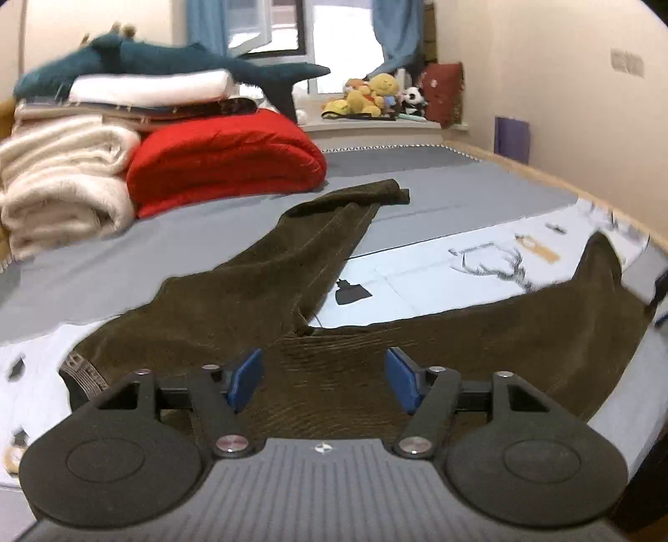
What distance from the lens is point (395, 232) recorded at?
64.8 centimetres

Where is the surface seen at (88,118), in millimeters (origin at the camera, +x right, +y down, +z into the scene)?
(-715, -477, 627)

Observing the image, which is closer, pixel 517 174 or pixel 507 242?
pixel 507 242

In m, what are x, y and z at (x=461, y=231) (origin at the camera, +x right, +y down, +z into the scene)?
(0.300, -0.103, 0.636)

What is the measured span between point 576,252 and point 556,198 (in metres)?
0.407

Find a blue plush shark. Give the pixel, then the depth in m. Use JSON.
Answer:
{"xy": [167, 63], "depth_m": 0.744}

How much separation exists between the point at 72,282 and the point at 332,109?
62.17 inches

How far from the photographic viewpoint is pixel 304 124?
1341 millimetres

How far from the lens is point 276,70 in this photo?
851 millimetres

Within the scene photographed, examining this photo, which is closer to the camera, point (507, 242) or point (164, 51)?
point (507, 242)

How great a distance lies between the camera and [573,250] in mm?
543

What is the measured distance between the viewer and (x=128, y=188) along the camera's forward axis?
729mm

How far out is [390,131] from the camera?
4.684ft

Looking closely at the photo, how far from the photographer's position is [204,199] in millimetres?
828

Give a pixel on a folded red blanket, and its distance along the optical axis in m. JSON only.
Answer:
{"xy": [226, 159], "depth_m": 0.766}

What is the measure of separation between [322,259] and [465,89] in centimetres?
151.2

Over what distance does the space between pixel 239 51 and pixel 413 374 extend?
207.0 centimetres

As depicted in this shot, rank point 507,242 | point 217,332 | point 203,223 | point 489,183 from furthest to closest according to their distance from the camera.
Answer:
point 489,183 → point 203,223 → point 507,242 → point 217,332

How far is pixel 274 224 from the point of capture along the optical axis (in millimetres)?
697

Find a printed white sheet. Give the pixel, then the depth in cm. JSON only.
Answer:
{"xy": [480, 259], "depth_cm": 53.8}
